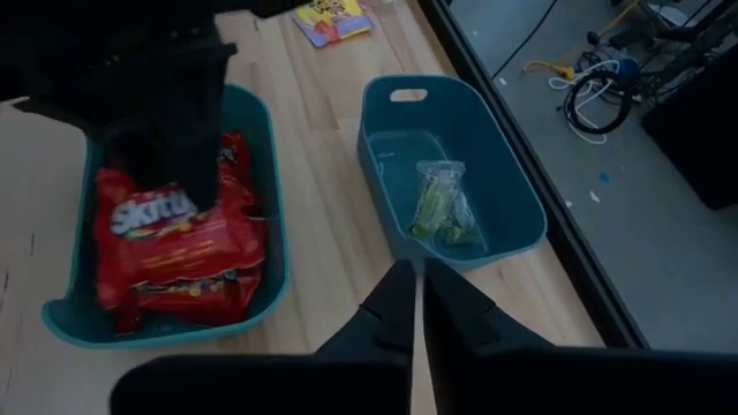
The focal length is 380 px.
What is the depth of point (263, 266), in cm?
22.8
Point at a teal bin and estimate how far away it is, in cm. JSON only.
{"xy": [439, 127], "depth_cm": 33.4}
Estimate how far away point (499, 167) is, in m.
0.29
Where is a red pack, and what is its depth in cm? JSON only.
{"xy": [165, 242], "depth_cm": 19.3}
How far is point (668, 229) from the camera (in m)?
1.67
